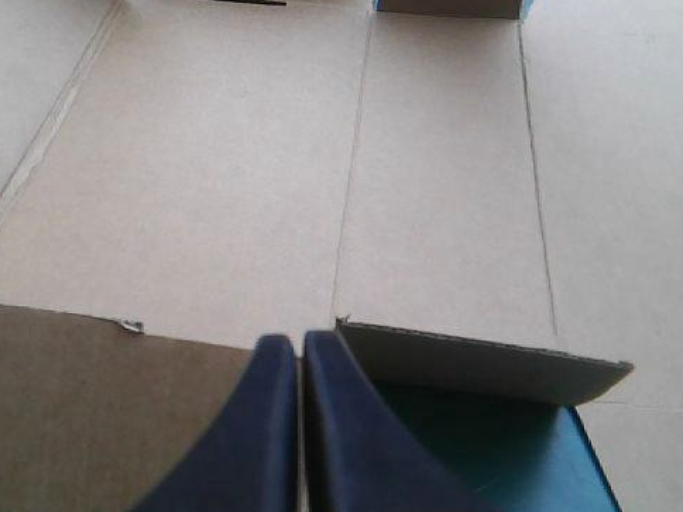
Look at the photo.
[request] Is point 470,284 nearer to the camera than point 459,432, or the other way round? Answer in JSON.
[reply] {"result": "point 459,432"}
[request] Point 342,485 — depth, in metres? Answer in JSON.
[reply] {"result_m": 0.076}
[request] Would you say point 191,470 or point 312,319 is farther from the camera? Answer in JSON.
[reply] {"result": "point 312,319"}
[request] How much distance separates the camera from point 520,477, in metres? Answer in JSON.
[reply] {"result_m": 0.285}
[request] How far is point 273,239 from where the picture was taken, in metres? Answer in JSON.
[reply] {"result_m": 0.347}
